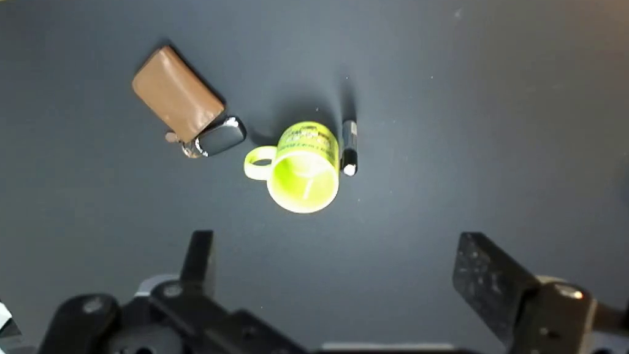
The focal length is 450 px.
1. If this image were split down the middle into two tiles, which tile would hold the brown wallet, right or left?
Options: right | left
left
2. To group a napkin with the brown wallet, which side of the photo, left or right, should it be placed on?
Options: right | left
left
